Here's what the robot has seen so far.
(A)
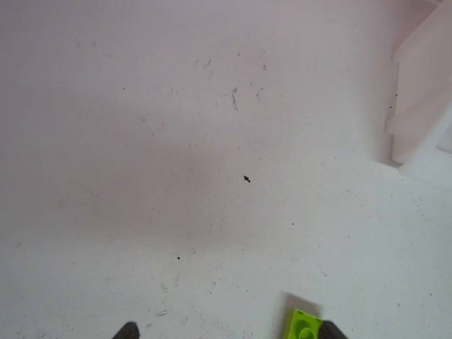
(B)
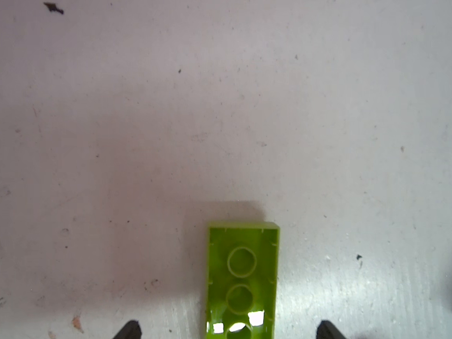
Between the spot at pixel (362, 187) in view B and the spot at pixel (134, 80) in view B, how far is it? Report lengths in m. As the crow flies, the spot at pixel (134, 80) in view B to the spot at pixel (362, 187) in view B is 0.118 meters.
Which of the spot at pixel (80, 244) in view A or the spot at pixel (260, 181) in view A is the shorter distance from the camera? Of the spot at pixel (80, 244) in view A and the spot at pixel (260, 181) in view A, the shallower in depth is the spot at pixel (80, 244) in view A.
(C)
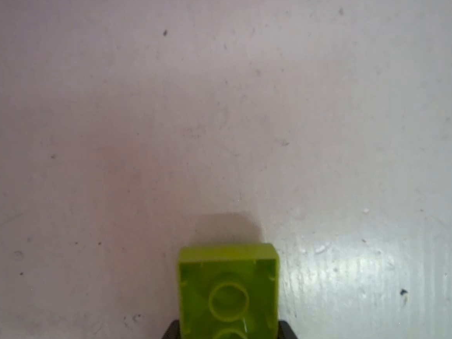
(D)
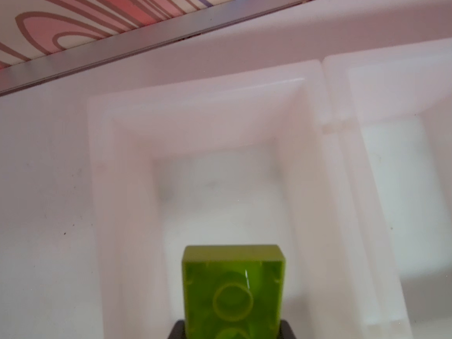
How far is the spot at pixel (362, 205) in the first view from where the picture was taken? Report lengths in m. The distance from the camera to the spot at pixel (362, 205) in the first view is 0.246 meters.
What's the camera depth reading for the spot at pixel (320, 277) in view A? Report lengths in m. The spot at pixel (320, 277) in view A sits 0.218 meters from the camera.
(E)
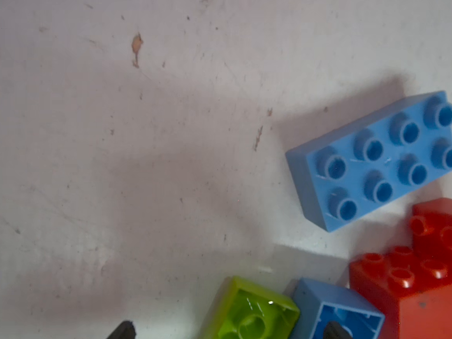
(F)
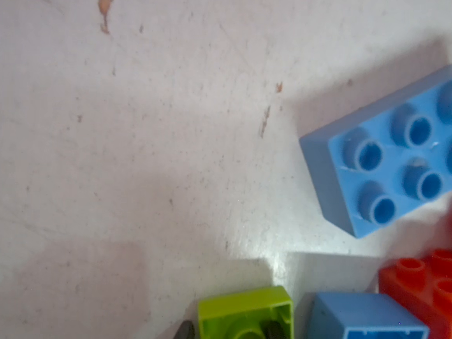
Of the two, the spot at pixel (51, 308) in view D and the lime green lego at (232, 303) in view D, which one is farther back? Out of the spot at pixel (51, 308) in view D and the lime green lego at (232, 303) in view D, the one further from the camera is the spot at pixel (51, 308) in view D.
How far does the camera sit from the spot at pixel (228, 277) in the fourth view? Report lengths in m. Along the camera's viewing axis, the spot at pixel (228, 277) in the fourth view is 0.076 meters out.
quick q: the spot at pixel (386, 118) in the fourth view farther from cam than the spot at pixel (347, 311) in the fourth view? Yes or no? yes
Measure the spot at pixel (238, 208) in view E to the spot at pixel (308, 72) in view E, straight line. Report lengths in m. The direct distance between the spot at pixel (238, 208) in view E and the spot at pixel (308, 72) in view E works out to 0.062 meters.
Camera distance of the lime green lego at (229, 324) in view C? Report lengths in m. From where the picture was taken, the lime green lego at (229, 324) in view C is about 0.075 meters away.
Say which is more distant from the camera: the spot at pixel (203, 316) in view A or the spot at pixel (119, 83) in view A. Looking at the spot at pixel (203, 316) in view A and the spot at pixel (119, 83) in view A, the one further back is the spot at pixel (119, 83) in view A.
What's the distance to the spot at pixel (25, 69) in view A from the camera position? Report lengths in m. From the lens, the spot at pixel (25, 69) in view A is about 0.237 meters away.
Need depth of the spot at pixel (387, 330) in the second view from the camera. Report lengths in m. Looking through the camera, the spot at pixel (387, 330) in the second view is about 0.133 meters away.
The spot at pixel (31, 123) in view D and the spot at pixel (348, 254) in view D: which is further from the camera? Comparing the spot at pixel (31, 123) in view D with the spot at pixel (348, 254) in view D, the object at greater depth is the spot at pixel (31, 123) in view D.
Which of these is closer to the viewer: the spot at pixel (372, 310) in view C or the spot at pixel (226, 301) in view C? Of the spot at pixel (372, 310) in view C and the spot at pixel (226, 301) in view C, the camera is closer to the spot at pixel (226, 301) in view C.
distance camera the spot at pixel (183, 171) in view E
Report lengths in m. The distance between the lens and the spot at pixel (183, 171) in view E is 0.108 meters.
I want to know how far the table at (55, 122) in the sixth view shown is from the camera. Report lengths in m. The distance between the lens and the table at (55, 122) in the sixth view shown is 0.080 meters.
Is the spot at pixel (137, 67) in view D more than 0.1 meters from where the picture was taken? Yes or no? yes
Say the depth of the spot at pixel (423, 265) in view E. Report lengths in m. The spot at pixel (423, 265) in view E sits 0.109 meters from the camera.
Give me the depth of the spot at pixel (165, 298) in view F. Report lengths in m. Looking through the camera, the spot at pixel (165, 298) in view F is about 0.092 meters away.
